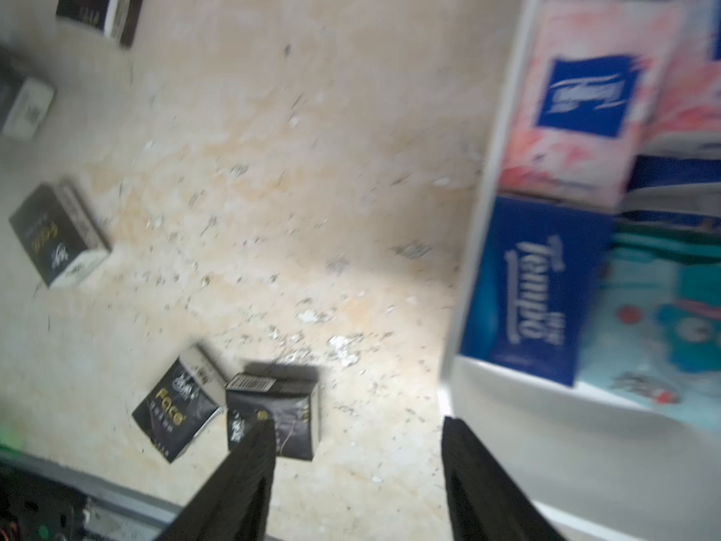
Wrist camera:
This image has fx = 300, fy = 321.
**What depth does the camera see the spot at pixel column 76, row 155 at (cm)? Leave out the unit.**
23.5

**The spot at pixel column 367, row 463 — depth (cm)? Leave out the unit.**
22.0

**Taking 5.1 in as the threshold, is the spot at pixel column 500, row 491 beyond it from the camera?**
No.

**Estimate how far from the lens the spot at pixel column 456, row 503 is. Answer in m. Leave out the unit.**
0.086

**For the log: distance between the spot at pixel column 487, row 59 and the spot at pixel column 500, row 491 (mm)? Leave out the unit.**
210

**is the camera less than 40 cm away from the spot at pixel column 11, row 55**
Yes.

